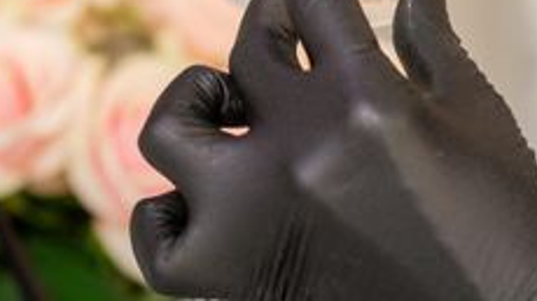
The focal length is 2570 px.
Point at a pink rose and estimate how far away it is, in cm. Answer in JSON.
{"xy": [120, 150], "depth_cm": 91.8}
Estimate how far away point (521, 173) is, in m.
0.706
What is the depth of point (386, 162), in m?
0.678
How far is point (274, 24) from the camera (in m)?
0.708
